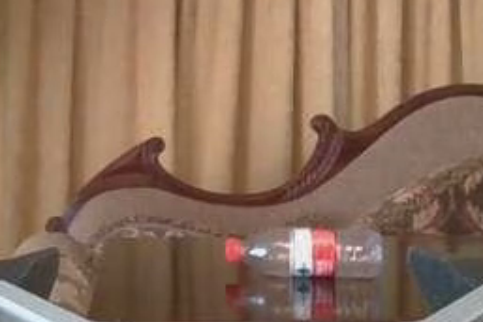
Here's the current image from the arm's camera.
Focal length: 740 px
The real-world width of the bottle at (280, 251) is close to 0.065 metres.
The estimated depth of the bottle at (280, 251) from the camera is 0.998 metres.
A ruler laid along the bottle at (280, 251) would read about 0.208 metres.
